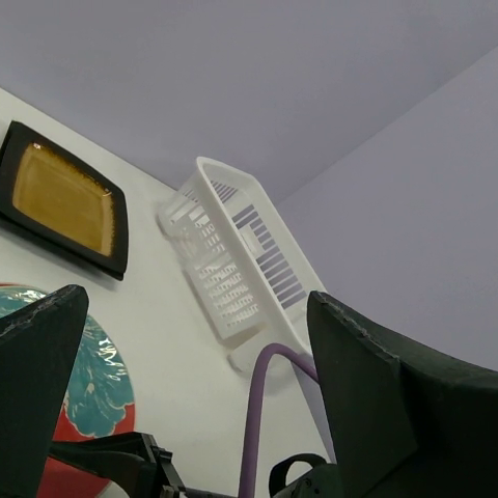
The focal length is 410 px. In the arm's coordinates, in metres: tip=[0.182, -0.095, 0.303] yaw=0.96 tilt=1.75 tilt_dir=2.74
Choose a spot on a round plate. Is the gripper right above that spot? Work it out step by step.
Round plate: at (99, 405)
Spot straight below the gripper: left of the picture
Gap right in the picture ≈ 0.130 m
Gap up in the picture ≈ 0.141 m
Picture right, in the arm's axes = (cos(yaw), sin(yaw)) = (cos(0.96), sin(0.96)) = (0.574, 0.819)
Picture up, in the arm's axes = (-sin(yaw), cos(yaw)) = (-0.819, 0.574)
Move = gap right * picture right + gap up * picture up = 0.130 * (0.574, 0.819) + 0.141 * (-0.819, 0.574) = (-0.041, 0.187) m
Target = tip + move = (0.182, -0.095) + (-0.041, 0.187) = (0.141, 0.092) m
Length of the move = sqrt((-0.041)^2 + 0.187^2) = 0.191 m
Lined up (within 0.02 m)? 0.191 >= 0.02, so no
